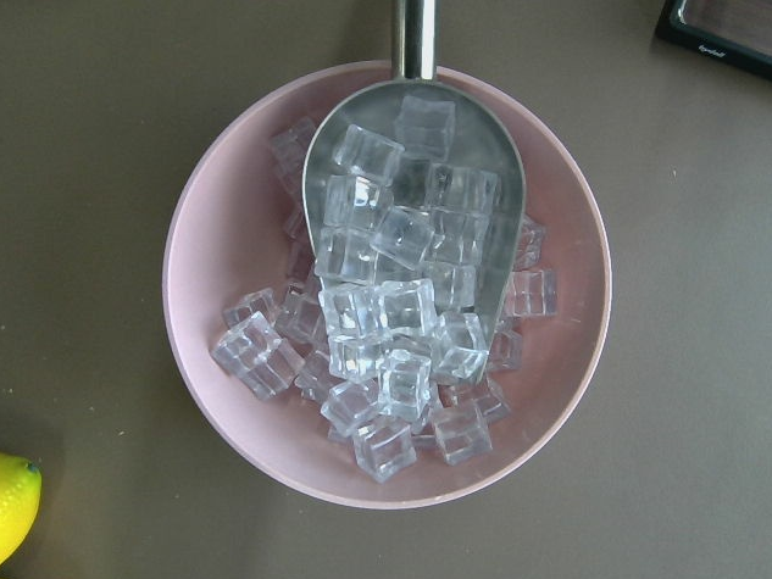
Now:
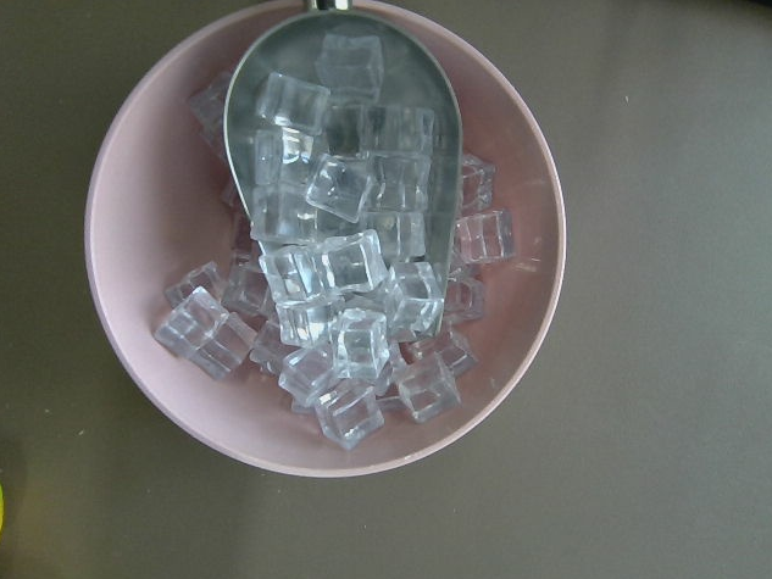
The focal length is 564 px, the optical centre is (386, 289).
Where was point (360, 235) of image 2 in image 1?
[417, 284]
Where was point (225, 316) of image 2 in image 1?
[277, 341]
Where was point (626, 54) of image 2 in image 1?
[678, 131]
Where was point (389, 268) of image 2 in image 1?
[440, 316]
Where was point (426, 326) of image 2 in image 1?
[467, 373]
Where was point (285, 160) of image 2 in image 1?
[354, 205]
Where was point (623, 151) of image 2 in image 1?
[667, 222]
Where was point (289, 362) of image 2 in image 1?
[334, 392]
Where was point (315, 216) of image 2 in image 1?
[375, 259]
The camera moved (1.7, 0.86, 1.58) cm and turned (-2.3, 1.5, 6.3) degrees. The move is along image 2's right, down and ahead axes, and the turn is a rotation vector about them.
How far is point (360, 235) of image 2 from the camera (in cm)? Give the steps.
Same point in image 1: (417, 284)
Lens distortion: small
Without the rotation = (417, 284) rotated by (2.3, -1.5, -6.3) degrees = (400, 259)
Parallax in x = 400 - 360 = 40 px
Pixels from centre = 400 - 386 = 14 px
Depth = (focal length * move right - pixels from centre * move ahead) / parallax = (564 * 1.7 - 14 * 1.58) / 40 = (958.8 - 22.12) / 40 = 936.68 / 40 = 23.4 cm
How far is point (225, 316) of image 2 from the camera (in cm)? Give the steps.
Same point in image 1: (277, 341)
Lens distortion: small
Without the rotation = (277, 341) rotated by (2.3, -1.5, -6.3) degrees = (267, 331)
Parallax in x = 267 - 225 = 42 px
Pixels from centre = 267 - 386 = -119 px
Depth = (focal length * move right - pixels from centre * move ahead) / parallax = (564 * 1.7 - (-119) * 1.58) / 42 = (958.8 - (-188.02)) / 42 = 1146.82 / 42 = 27.3 cm
